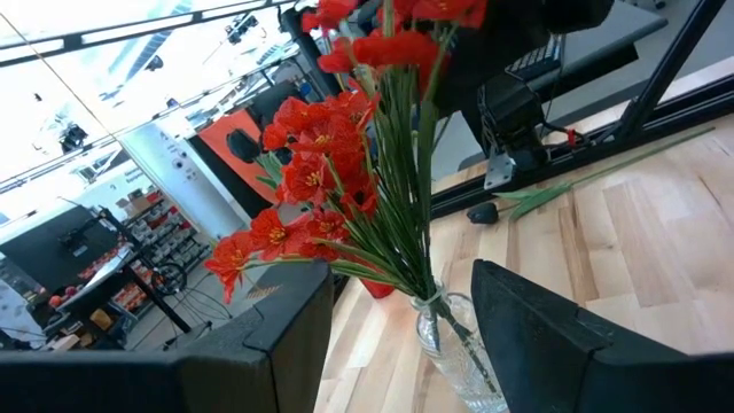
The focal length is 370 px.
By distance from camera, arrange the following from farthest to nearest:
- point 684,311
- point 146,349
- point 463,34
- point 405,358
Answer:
1. point 146,349
2. point 405,358
3. point 684,311
4. point 463,34

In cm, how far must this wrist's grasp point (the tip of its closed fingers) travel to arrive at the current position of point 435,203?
65.2

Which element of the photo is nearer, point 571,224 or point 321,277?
point 321,277

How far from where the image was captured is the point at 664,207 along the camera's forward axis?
0.414 metres

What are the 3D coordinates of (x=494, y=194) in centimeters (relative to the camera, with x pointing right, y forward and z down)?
(21.3, 63.6, -2.6)

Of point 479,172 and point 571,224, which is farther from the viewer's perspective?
point 479,172

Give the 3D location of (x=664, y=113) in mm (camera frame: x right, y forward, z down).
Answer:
(428, 535, -141)

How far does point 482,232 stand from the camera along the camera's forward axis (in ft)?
1.918

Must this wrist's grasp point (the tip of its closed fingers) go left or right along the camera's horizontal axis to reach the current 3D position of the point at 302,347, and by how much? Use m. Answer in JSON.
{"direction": "left", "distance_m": 0.023}

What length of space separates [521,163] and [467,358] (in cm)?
41.6

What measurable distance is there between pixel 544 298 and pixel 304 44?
3.529 feet

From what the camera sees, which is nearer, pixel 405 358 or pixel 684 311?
pixel 684 311

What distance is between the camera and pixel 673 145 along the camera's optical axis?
19.25 inches

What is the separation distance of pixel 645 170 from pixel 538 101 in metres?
0.175

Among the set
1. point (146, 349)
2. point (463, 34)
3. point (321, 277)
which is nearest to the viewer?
point (321, 277)

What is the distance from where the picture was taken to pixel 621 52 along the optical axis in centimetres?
77.4

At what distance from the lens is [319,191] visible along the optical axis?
0.579 feet

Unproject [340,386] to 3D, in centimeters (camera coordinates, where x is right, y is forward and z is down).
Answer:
(-3.9, 48.1, 22.9)

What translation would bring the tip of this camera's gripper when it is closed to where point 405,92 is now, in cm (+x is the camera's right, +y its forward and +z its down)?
(1.0, 9.9, -8.5)

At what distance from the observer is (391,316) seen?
545 millimetres

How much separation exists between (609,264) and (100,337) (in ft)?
11.291

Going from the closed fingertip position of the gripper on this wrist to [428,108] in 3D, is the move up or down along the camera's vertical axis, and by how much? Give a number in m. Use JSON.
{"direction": "up", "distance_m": 0.076}

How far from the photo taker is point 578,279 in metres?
0.400

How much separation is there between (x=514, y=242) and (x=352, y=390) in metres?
0.291

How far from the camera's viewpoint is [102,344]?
9.084 ft

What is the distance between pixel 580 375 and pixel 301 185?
140mm

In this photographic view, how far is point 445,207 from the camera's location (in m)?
0.702
